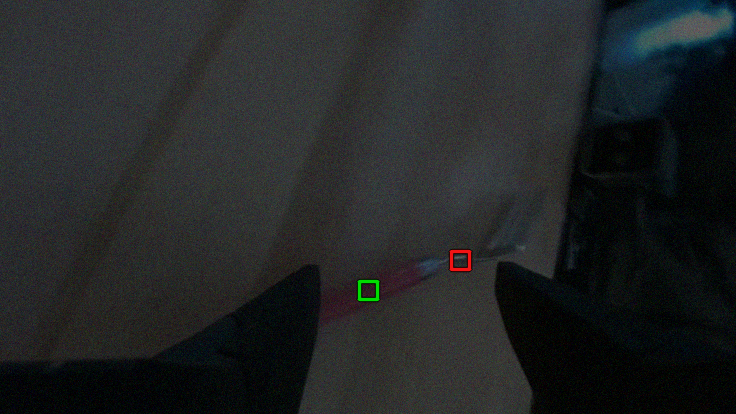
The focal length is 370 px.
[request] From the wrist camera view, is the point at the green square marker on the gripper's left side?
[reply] Yes
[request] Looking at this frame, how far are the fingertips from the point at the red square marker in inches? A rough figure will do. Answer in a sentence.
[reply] The fingertips are 4 inches from the point at the red square marker.
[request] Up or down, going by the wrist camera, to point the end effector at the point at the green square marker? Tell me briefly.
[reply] Down, in the camera frame.
